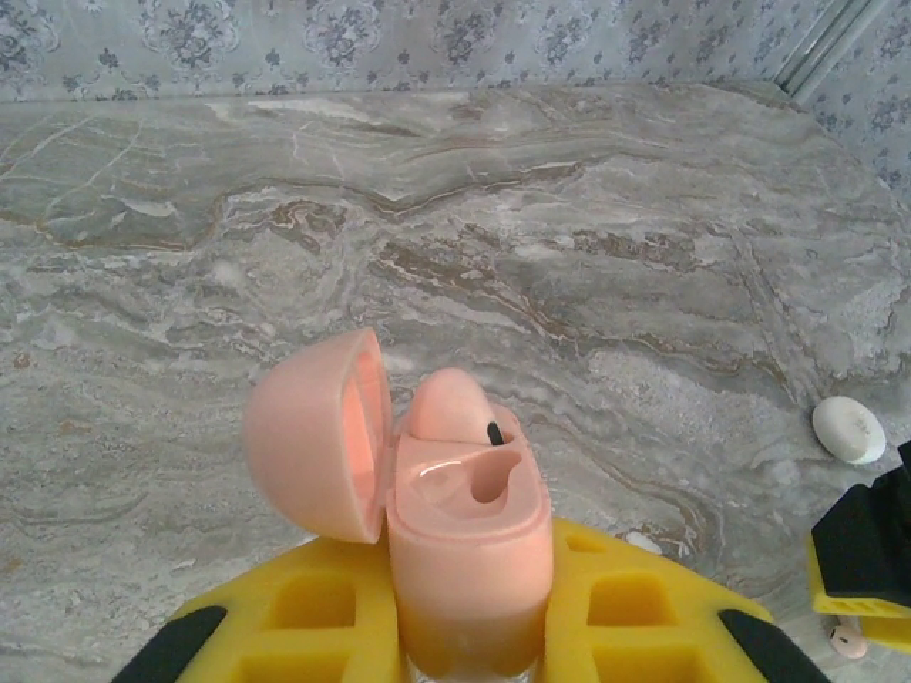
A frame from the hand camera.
If my eyes are on the small white round disc near x=849, y=430 and I'm where the camera is, should I glance left or right to spot the lid near x=318, y=419? Answer: left
If someone wrote a minus sign in front of their answer for the length of the earbud near x=450, y=406 minus the length of the small white round disc near x=849, y=430, did they err? Answer: no
With x increasing toward the image's left edge, which of the small white round disc near x=849, y=430 or the earbud near x=450, y=406 has the smaller x? Answer: the small white round disc
In a depth map from this camera where larger values mean farther, would the small white round disc near x=849, y=430 have a smaller value than the lid near x=318, y=419? Answer: no
Say the lid near x=318, y=419 is blown rightward. Does it drift toward the edge or the middle of the image? Answer: the middle
